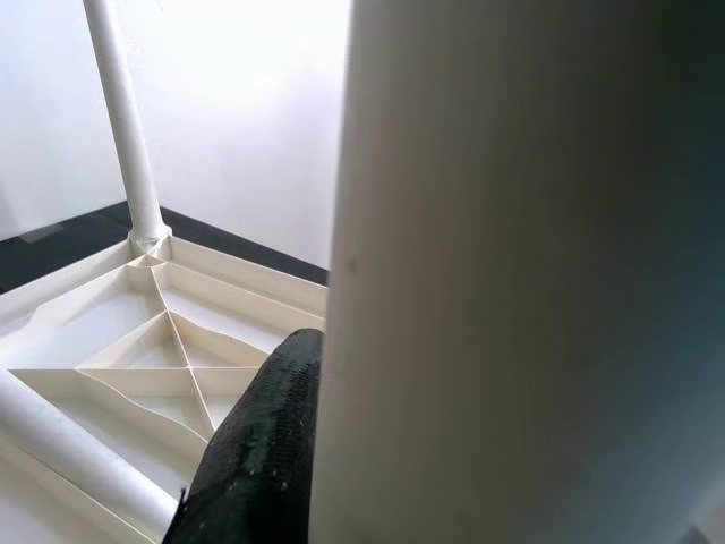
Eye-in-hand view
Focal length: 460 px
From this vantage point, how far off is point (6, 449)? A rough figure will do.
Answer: 28 centimetres.
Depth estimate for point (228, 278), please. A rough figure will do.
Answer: 48 centimetres.
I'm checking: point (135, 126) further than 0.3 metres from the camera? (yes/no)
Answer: Yes.
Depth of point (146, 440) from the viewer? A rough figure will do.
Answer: 31 centimetres.
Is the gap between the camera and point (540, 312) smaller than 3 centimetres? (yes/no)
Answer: No.
